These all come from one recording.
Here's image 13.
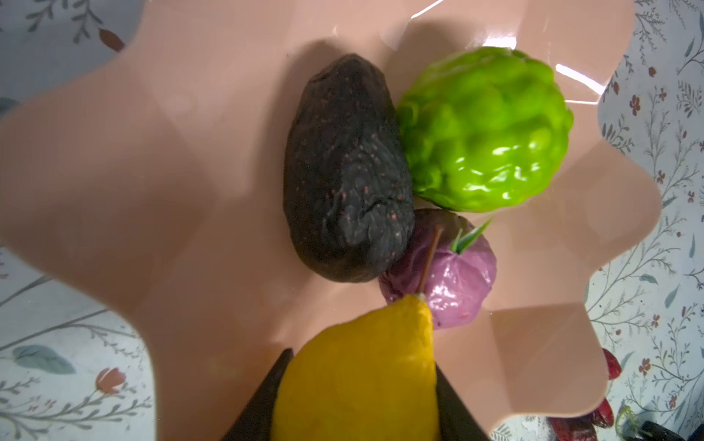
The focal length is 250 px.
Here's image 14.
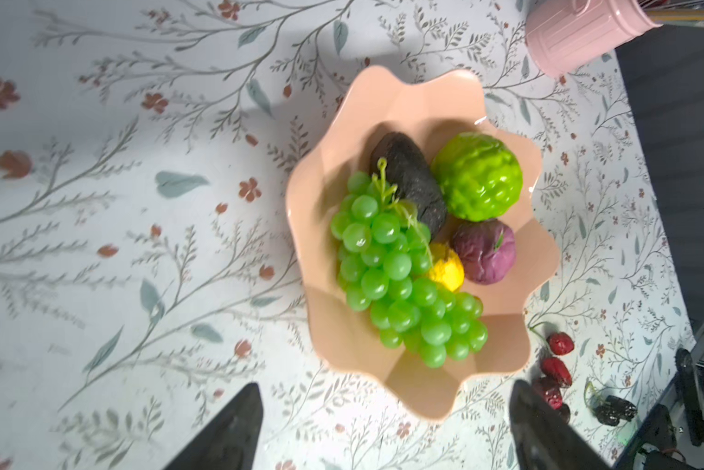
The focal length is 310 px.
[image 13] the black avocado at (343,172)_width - 51 millimetres
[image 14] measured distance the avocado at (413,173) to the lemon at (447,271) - 76 millimetres
